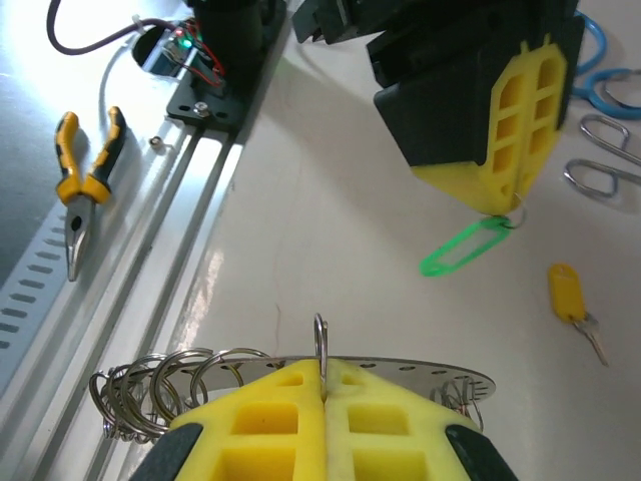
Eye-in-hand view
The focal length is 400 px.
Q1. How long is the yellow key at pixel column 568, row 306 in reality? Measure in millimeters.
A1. That's around 47 mm.

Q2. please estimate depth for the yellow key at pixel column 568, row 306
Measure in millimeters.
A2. The yellow key at pixel column 568, row 306 sits about 285 mm away.

